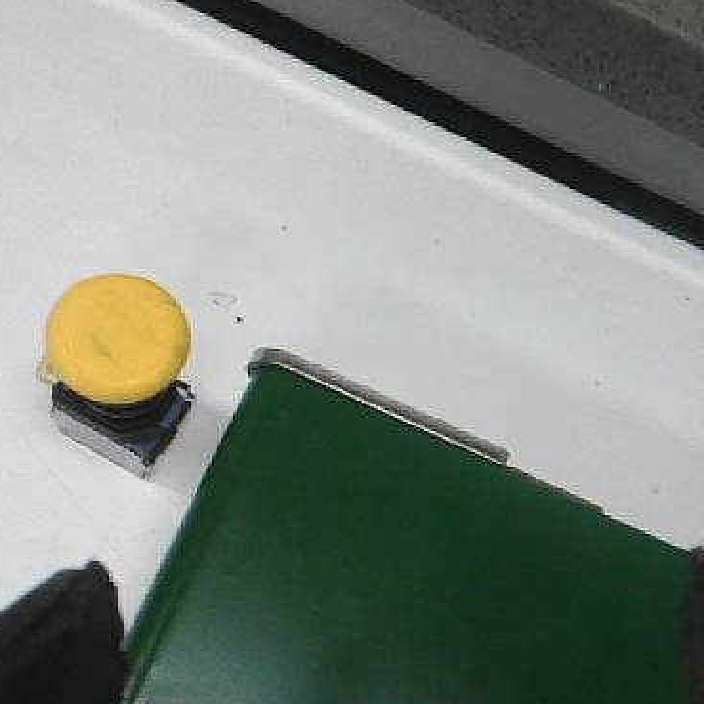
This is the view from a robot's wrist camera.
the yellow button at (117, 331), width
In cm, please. Maybe 3.7 centimetres.
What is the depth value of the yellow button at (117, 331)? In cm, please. Depth: 25.7 centimetres.
